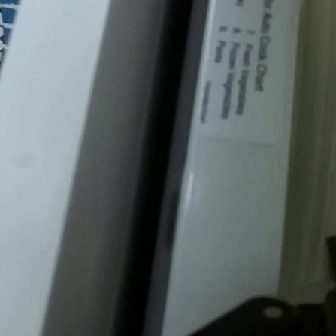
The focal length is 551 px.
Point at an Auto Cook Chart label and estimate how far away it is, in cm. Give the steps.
Location: (253, 31)
Endpoints: (206, 32), (297, 39)
Size in the image = √((297 − 206)² + (39 − 32)²) = 91 px
True size ≈ 2.9 cm
Distance = focal length × true size / size in the image = 551 × 2.9 / 91 = 17.6 cm
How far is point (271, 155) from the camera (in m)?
0.163
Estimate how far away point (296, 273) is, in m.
0.168
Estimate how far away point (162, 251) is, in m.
0.158
